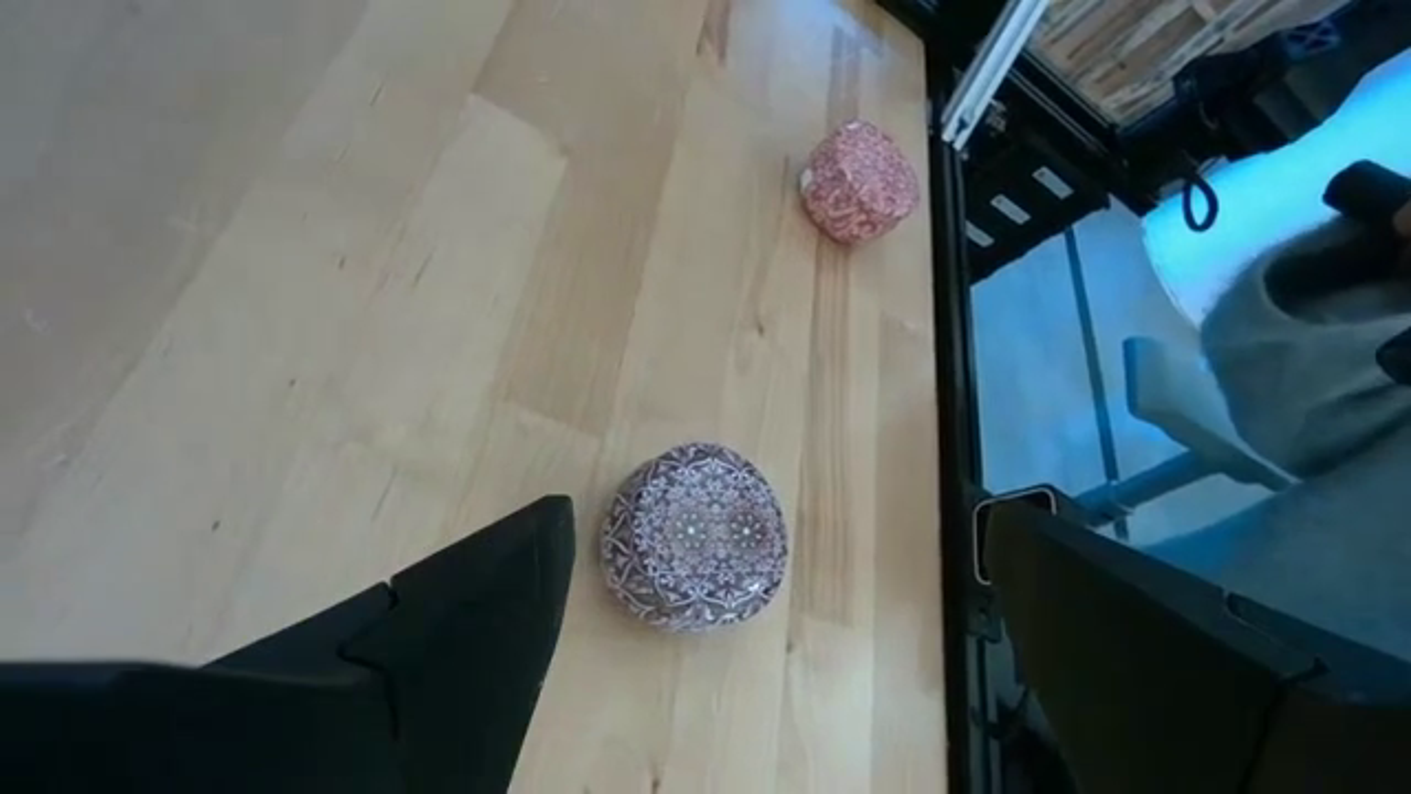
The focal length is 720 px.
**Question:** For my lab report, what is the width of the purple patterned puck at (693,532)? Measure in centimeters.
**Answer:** 6.5

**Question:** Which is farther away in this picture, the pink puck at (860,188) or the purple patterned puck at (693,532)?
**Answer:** pink puck

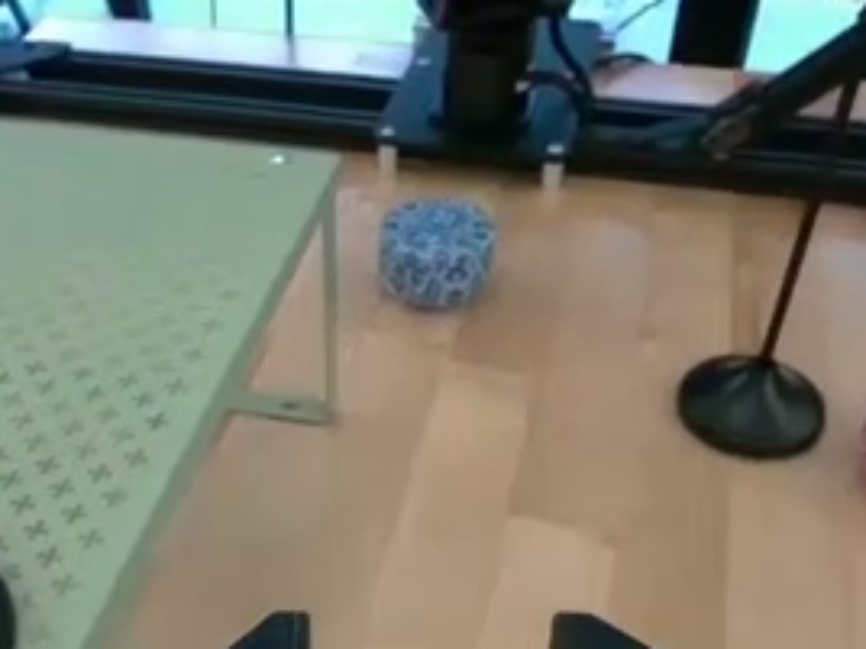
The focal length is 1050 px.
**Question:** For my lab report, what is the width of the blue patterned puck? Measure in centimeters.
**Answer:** 5.9

